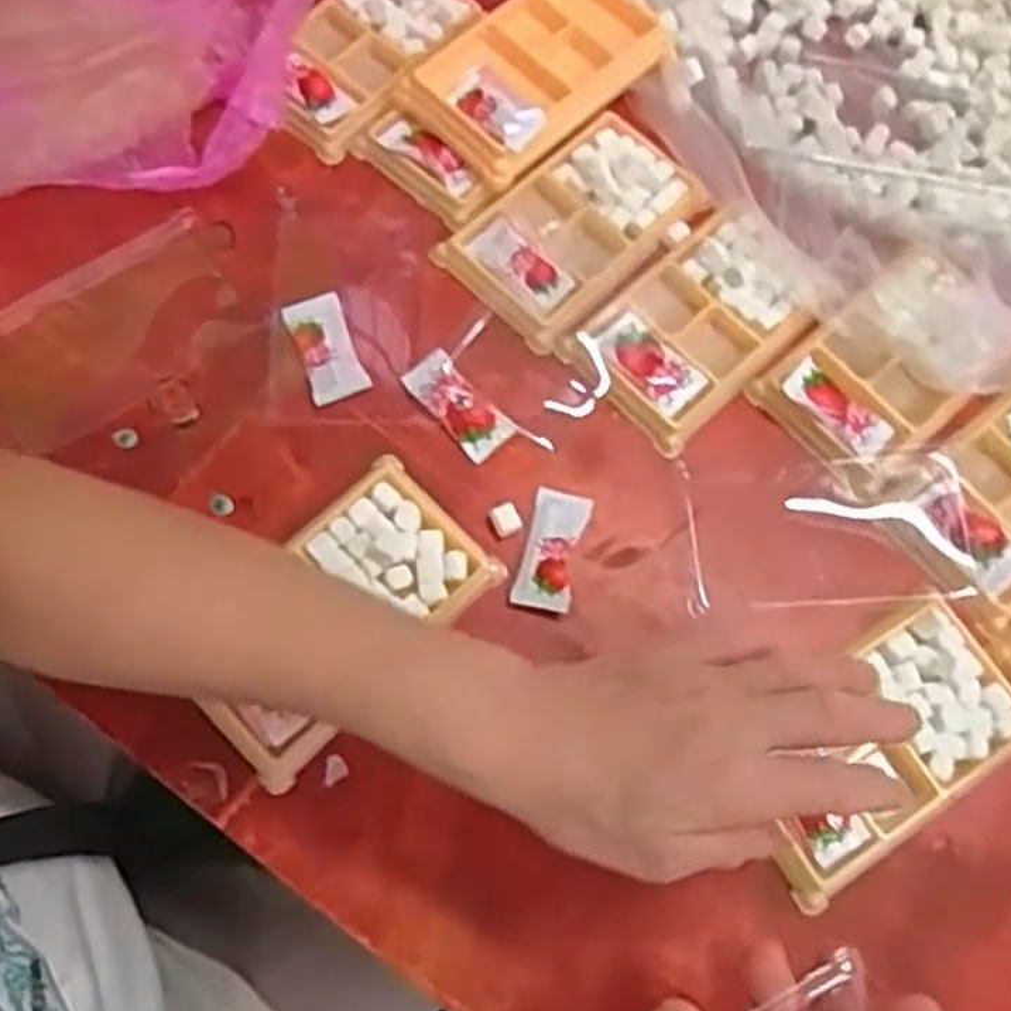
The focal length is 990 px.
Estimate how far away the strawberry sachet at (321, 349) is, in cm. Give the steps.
Endpoints: (307, 299), (345, 399)
Real size ≈ 5.4 cm
Apparent size = sqrt((345 - 307)^2 + (399 - 299)^2) = 107 px
Distance = focal length * real size / apparent size = 990 * 5.4 / 107 = 50.0 cm
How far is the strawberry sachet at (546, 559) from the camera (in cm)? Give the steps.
Endpoints: (565, 492), (537, 610)
Real size ≈ 5.6 cm
Apparent size = sqrt((565 - 537)^2 + (610 - 492)^2) = 121 px
Distance = focal length * real size / apparent size = 990 * 5.6 / 121 = 45.8 cm
